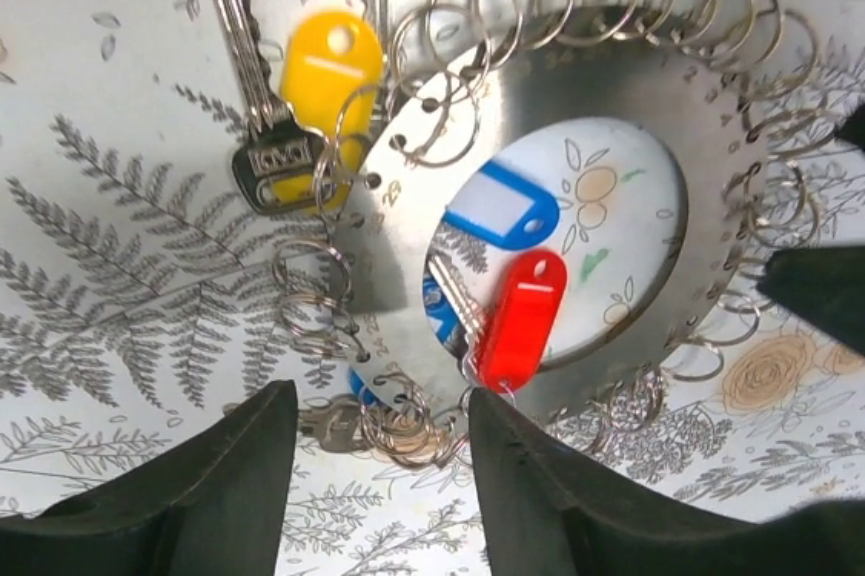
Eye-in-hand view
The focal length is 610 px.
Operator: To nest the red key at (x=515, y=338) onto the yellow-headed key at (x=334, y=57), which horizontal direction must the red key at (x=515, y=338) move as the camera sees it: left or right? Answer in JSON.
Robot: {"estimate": "left"}
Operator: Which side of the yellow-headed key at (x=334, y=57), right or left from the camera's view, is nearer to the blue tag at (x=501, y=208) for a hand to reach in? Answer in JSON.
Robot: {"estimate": "right"}
